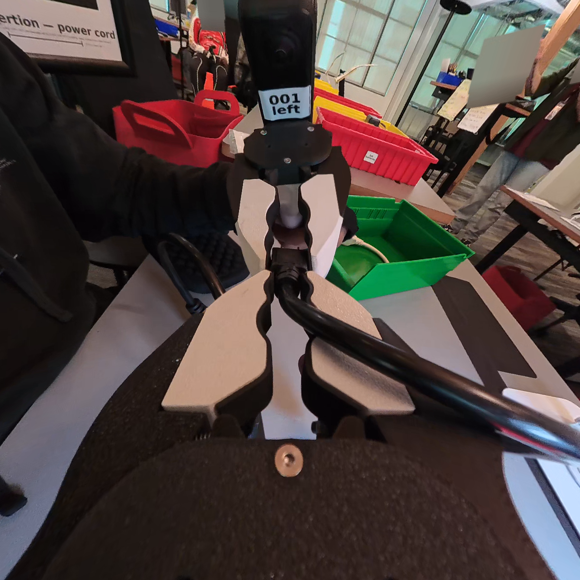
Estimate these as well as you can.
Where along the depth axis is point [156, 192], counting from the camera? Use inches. Around 13 in.
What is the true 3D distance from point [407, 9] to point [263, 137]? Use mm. roughly 7328 mm
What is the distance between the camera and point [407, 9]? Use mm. 4709 mm.
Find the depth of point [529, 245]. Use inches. About 132 in.
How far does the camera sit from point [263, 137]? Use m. Depth: 0.21 m.
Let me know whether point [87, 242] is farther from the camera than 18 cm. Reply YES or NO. YES
